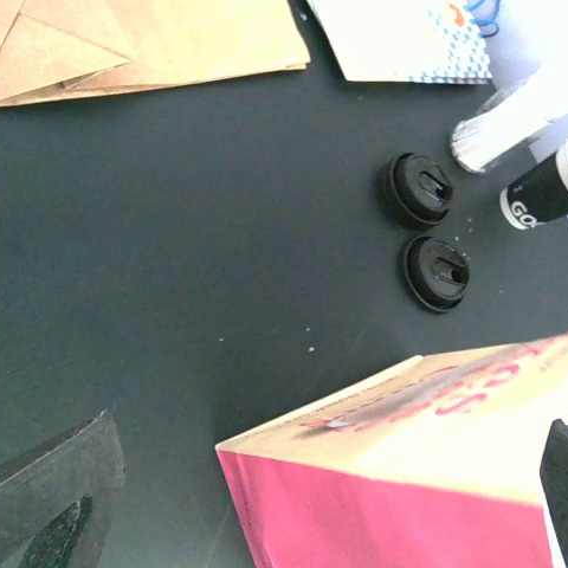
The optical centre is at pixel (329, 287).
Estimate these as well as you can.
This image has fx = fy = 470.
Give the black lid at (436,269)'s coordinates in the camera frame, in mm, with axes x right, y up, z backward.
(110, 19, -488)
